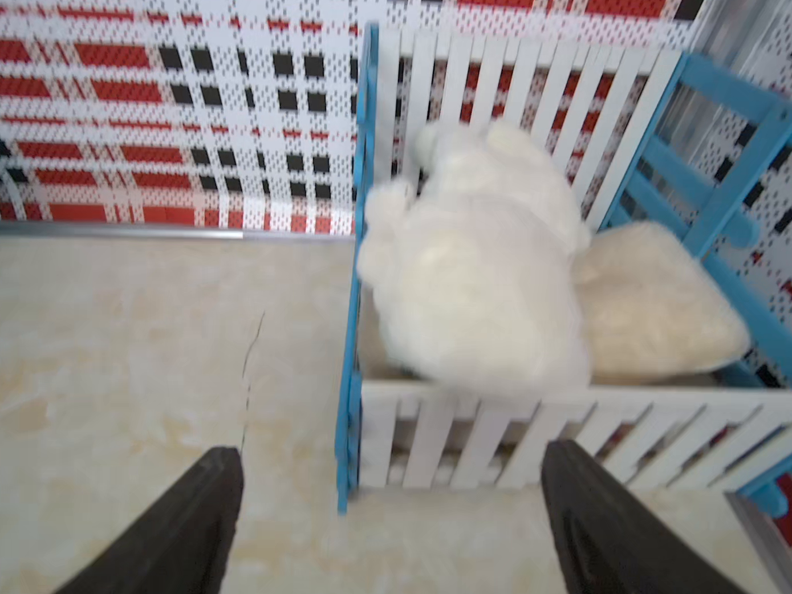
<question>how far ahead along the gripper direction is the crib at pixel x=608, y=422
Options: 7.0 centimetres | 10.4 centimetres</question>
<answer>10.4 centimetres</answer>
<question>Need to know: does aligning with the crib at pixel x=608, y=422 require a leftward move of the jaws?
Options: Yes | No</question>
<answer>No</answer>
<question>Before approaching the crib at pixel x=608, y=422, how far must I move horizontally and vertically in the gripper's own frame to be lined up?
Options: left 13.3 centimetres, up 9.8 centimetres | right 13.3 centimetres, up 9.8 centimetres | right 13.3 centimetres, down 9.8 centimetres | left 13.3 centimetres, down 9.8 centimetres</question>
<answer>right 13.3 centimetres, down 9.8 centimetres</answer>
